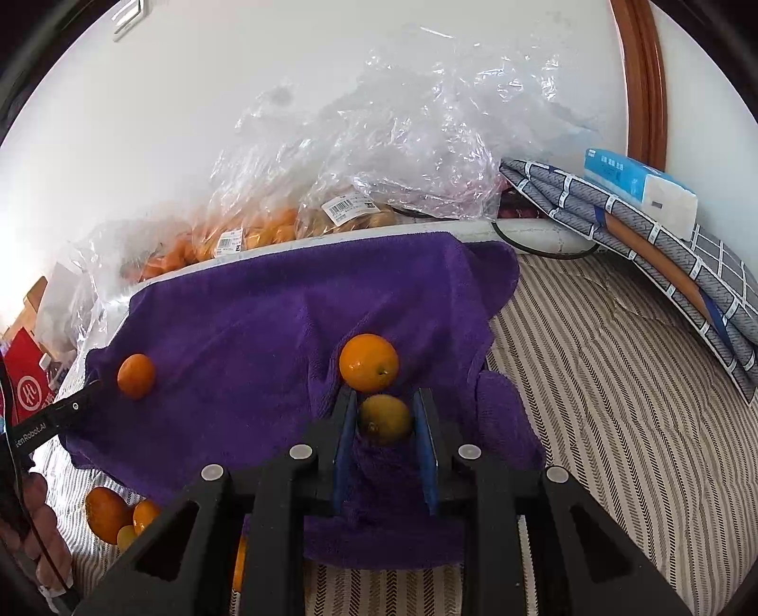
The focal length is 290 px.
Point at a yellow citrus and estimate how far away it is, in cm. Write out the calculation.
Pixel: (385, 420)
Opposite edges: (386, 394), (386, 444)
Size in pixels = 444 − 394 = 50 px
Physical size ≈ 2.0 cm
Depth = focal length × physical size ÷ size in pixels = 290 × 2.0 ÷ 50 = 11.6 cm
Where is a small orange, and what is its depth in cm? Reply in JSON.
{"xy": [136, 375], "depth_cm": 17.0}
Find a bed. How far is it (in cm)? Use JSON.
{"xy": [616, 403], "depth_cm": 12.5}
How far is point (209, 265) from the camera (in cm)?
26.4
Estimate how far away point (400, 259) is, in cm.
21.8
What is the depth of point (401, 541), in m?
0.09
